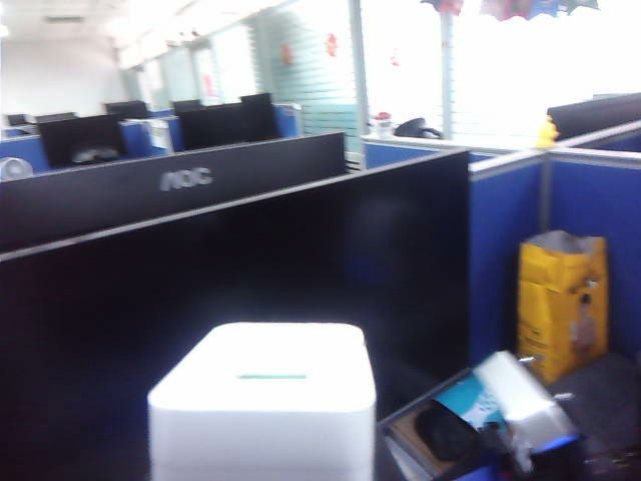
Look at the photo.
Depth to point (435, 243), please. 614 millimeters
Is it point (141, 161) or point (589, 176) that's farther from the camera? Point (589, 176)
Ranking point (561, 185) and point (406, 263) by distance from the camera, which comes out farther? Point (561, 185)
